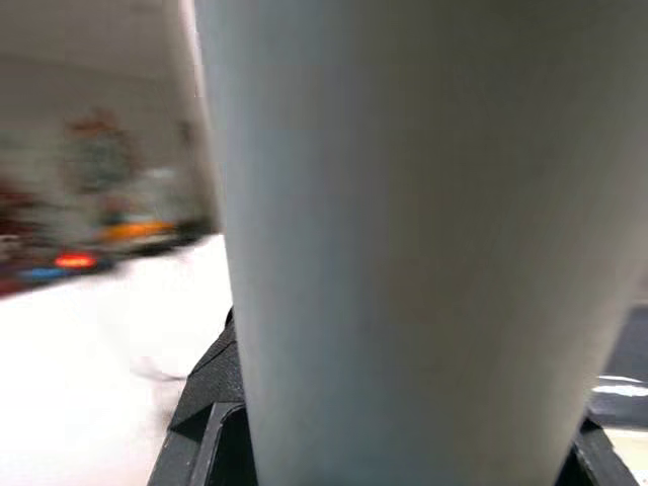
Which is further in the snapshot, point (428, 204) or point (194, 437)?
point (194, 437)

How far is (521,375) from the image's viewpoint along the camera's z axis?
0.163 feet

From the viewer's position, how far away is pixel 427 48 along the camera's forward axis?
3.6 cm

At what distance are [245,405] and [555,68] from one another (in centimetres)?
6.0

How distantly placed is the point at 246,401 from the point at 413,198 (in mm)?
41

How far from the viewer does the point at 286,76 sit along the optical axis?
0.04 m

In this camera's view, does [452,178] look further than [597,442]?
No

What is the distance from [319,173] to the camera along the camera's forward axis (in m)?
0.04

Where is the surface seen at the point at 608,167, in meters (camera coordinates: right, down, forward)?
(0.028, -0.007, 0.041)

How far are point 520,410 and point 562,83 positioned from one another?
0.04m

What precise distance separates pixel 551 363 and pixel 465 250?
0.068ft

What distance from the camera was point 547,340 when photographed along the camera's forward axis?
0.157ft

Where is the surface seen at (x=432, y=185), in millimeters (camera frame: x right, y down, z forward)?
(11, -5, 40)

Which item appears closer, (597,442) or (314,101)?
(314,101)

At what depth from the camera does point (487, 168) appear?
1.55 inches

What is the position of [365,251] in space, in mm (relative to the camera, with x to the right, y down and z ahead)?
(4, 1, 44)

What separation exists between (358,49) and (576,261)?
0.03 meters

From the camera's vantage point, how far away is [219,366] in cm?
7.2

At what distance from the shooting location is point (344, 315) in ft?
0.16

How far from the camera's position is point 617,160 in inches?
1.61
